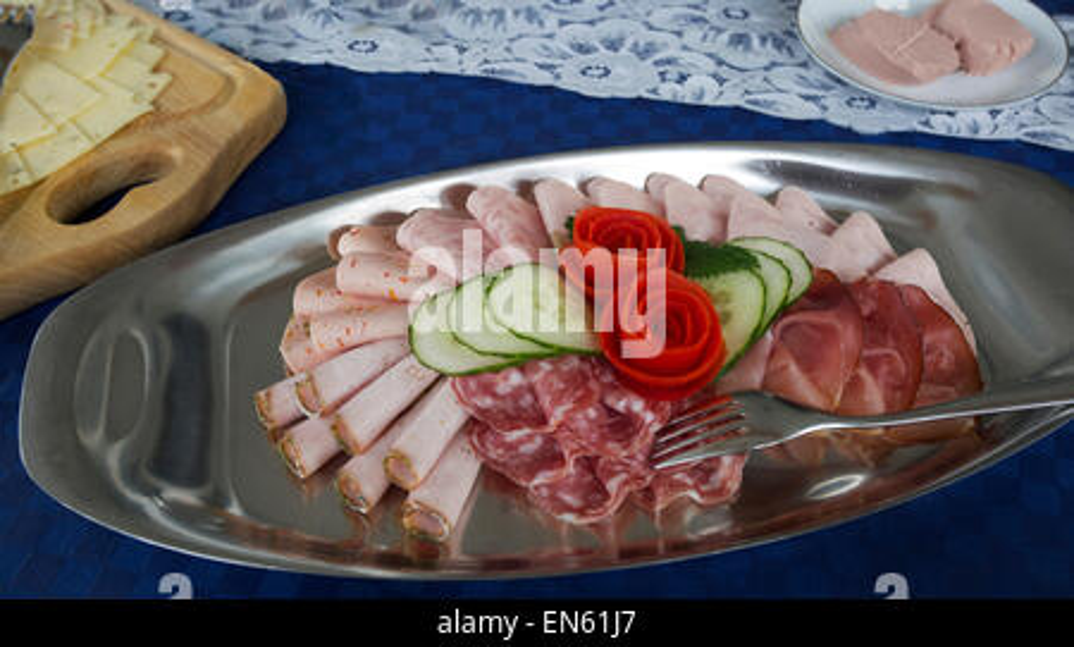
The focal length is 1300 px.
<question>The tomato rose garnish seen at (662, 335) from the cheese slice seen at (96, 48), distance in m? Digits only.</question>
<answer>0.472</answer>
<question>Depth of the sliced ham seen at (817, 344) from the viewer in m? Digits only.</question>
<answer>0.636</answer>
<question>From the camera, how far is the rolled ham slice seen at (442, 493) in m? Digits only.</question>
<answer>0.619</answer>
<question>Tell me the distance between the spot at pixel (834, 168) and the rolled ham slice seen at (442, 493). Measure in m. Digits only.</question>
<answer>0.322</answer>
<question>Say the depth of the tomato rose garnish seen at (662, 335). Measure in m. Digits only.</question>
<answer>0.589</answer>
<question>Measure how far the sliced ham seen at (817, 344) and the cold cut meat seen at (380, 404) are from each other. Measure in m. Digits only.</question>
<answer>0.216</answer>
